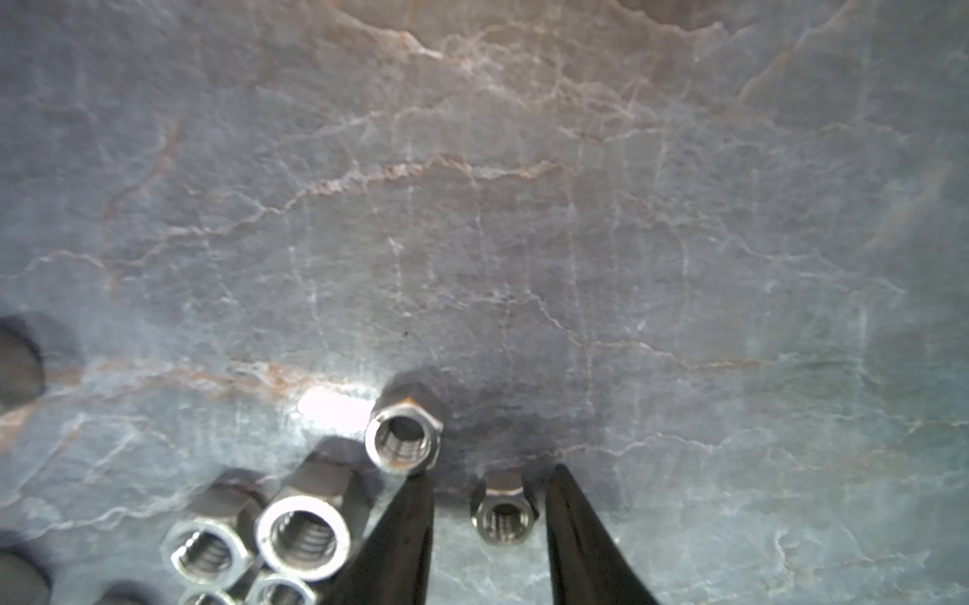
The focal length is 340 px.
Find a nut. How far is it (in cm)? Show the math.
Location: (405, 427)
Edge pixels: (396, 473), (412, 384)
Size in pixels = √((412 − 396)² + (473 − 384)²) = 90 px
True size ≈ 2.4 cm
Distance = focal length × true size ÷ size in pixels = 340 × 2.4 ÷ 90 = 9.1 cm
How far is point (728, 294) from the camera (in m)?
0.09
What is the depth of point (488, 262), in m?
0.08
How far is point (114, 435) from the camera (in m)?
0.09
